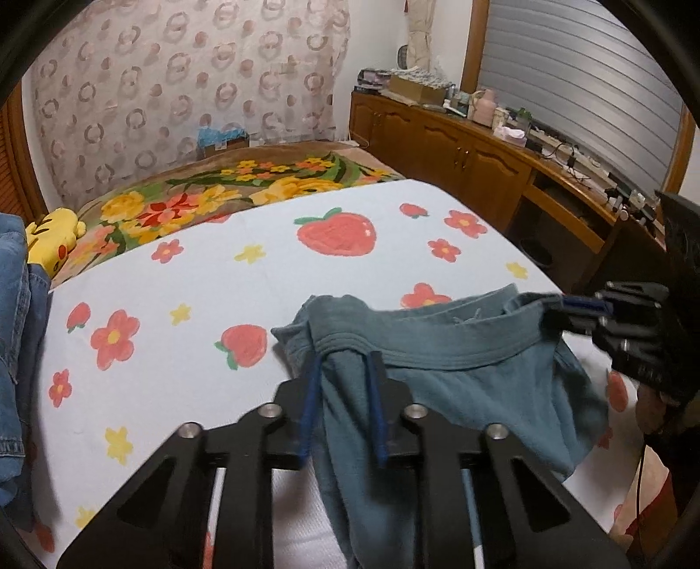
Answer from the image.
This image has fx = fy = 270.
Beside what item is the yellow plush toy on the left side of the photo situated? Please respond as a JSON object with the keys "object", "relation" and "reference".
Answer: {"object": "yellow plush toy", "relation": "next to", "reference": "blue denim clothing"}
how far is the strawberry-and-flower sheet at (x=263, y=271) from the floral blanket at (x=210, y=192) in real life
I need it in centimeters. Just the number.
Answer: 81.1
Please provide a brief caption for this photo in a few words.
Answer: Grippers handling a garment in a bedroom
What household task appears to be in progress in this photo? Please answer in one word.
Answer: Folding
